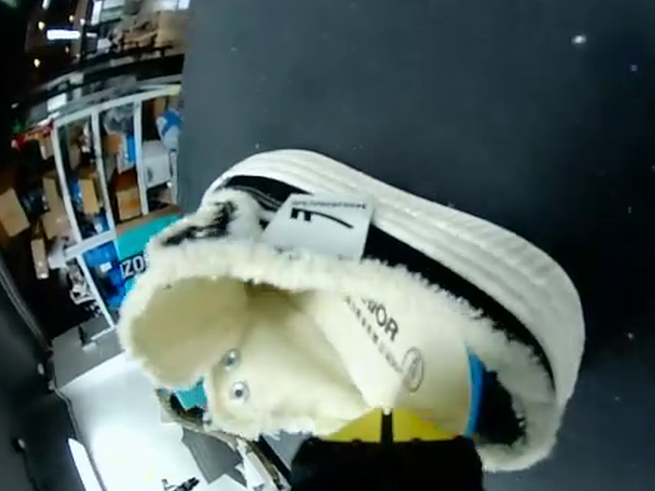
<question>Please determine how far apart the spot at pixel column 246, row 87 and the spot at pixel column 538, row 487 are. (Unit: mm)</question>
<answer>356</answer>
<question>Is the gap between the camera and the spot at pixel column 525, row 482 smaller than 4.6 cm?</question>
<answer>nope</answer>
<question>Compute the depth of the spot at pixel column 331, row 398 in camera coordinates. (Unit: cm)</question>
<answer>13.3</answer>
